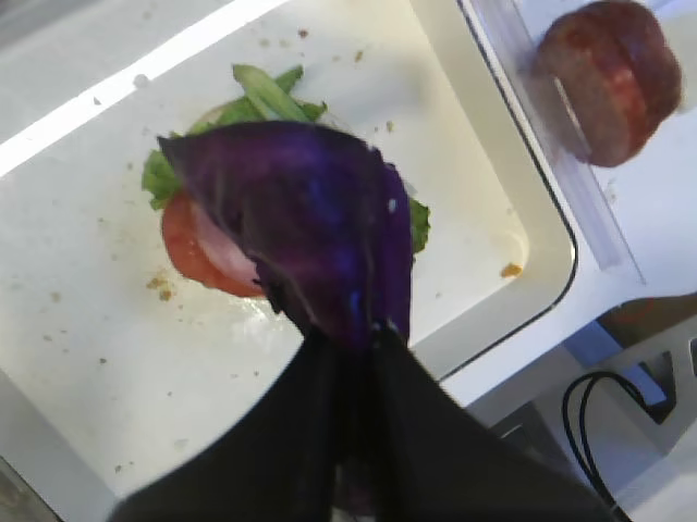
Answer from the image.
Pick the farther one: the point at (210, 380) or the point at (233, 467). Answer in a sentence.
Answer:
The point at (210, 380) is more distant.
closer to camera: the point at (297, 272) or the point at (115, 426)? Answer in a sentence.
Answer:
The point at (297, 272) sits closer.
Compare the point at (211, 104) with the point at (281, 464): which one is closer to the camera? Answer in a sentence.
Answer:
That would be the point at (281, 464).
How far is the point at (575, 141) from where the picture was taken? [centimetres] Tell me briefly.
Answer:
Estimated at 23.8 cm.
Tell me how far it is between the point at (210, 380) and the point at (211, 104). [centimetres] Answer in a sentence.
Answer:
That's roughly 12.4 cm.
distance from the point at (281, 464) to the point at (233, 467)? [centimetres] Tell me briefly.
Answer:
Around 0.6 cm.
